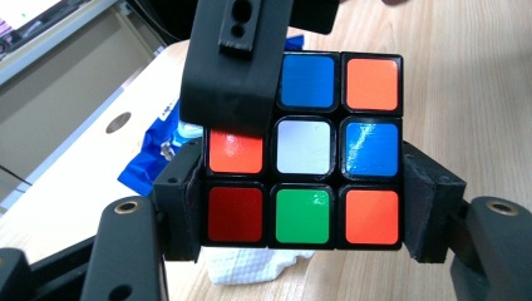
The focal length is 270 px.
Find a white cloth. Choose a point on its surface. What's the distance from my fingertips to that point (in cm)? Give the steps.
Where the fingertips would meet: pixel (289, 155), depth ≈ 11.2 cm
White cloth: pixel (257, 266), depth ≈ 18.0 cm
Forward = object depth - fingertip depth = 18.0 - 11.2 = 6.8 cm
Right of the fingertips ≈ -1.5 cm
Down from the fingertips ≈ 7.5 cm
Straight-line distance = √(forward² + right² + down²) = √(6.8² + (-1.5)² + 7.5²) = 10.2 cm
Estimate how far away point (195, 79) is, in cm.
8.6
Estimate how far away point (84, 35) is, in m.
1.459
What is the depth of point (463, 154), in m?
0.178
